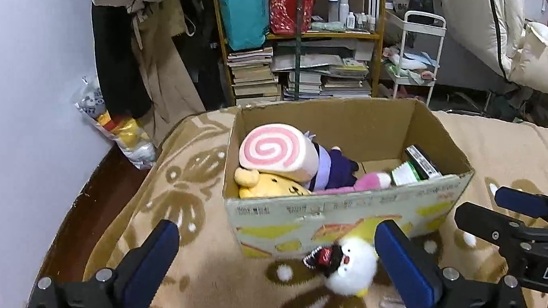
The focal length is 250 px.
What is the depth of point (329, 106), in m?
0.296
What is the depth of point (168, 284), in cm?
25.0
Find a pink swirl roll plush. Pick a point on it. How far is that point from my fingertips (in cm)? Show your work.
Where the fingertips would meet: pixel (276, 216), depth ~ 13.1 cm
Pink swirl roll plush: pixel (279, 149), depth ~ 24.9 cm
Ahead = object depth - fingertip depth = 24.9 - 13.1 = 11.8 cm
Right of the fingertips ~ 0.3 cm
Down from the fingertips ~ -3.8 cm
Total distance = sqrt(ahead**2 + right**2 + down**2) = sqrt(11.8**2 + 0.3**2 + (-3.8)**2) = 12.4 cm
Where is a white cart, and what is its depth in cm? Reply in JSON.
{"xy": [407, 25], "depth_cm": 71.5}
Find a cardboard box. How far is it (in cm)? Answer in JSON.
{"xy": [372, 131], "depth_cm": 32.2}
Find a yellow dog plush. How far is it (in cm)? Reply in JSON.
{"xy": [255, 183], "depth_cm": 24.0}
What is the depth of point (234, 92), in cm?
108.9
